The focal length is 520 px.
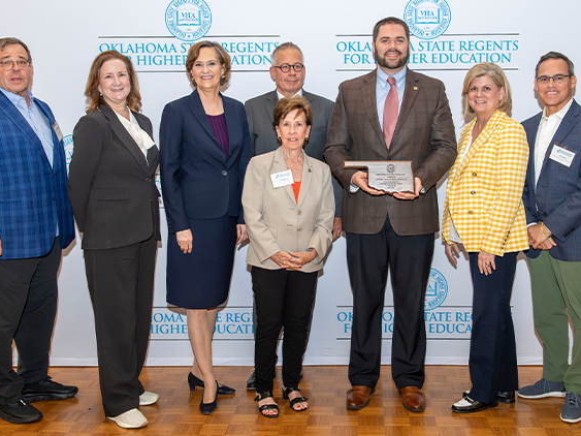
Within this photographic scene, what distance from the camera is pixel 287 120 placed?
2.88 metres

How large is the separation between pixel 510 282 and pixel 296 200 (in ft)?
4.23

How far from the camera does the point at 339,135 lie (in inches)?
122

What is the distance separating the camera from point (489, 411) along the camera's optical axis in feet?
9.69

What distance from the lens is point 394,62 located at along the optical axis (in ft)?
9.57

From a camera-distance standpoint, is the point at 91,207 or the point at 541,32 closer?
the point at 91,207

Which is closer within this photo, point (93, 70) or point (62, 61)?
point (93, 70)

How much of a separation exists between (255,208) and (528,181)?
1.61 metres

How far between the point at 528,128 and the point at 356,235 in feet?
4.00

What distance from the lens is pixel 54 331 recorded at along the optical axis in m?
4.17

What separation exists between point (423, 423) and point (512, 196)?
1.34 metres

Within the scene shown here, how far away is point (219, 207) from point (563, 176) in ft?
6.43

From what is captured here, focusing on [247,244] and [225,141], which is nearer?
[225,141]

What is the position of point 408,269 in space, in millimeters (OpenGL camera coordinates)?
(687, -299, -2982)

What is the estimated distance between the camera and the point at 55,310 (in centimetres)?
347

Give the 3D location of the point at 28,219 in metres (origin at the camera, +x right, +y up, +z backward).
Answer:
(-1.49, -0.01, -3.06)

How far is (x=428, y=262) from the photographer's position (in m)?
3.04

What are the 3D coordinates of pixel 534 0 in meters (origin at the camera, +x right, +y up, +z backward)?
(1.79, 1.60, -3.68)

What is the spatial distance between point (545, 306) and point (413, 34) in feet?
7.06

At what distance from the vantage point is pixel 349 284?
3.98 metres

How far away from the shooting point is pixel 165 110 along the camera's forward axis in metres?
3.05
